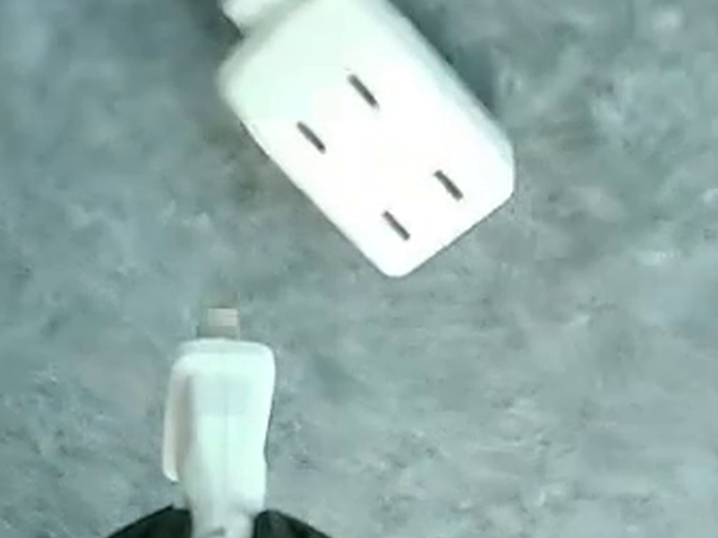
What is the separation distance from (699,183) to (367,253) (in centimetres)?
6.7

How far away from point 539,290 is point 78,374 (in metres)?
0.098

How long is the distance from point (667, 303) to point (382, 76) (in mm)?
81

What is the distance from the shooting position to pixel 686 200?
0.194 metres

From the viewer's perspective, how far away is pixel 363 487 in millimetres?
216

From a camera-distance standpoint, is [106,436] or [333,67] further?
[106,436]

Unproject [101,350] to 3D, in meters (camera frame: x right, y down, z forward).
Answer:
(-0.054, 0.017, 0.201)

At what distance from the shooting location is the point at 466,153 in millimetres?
167

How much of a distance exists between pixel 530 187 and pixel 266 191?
0.051 meters

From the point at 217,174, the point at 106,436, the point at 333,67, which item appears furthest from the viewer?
the point at 106,436

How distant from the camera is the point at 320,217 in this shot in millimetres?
193

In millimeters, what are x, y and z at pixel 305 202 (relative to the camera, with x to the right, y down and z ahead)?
(-11, -13, 191)

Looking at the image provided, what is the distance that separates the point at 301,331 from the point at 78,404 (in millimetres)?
52

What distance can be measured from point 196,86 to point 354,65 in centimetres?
3.6

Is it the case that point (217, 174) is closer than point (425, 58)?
No

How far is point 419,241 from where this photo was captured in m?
0.174

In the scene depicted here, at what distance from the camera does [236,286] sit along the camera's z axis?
7.77 inches

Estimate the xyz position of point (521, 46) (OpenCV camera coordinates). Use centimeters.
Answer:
(2.9, -4.0, 18.2)

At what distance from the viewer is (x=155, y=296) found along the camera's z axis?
19.7 cm

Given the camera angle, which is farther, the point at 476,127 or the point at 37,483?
the point at 37,483

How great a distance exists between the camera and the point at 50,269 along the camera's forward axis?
0.194 m

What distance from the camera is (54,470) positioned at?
0.695ft

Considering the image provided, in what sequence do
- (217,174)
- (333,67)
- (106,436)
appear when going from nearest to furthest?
(333,67)
(217,174)
(106,436)
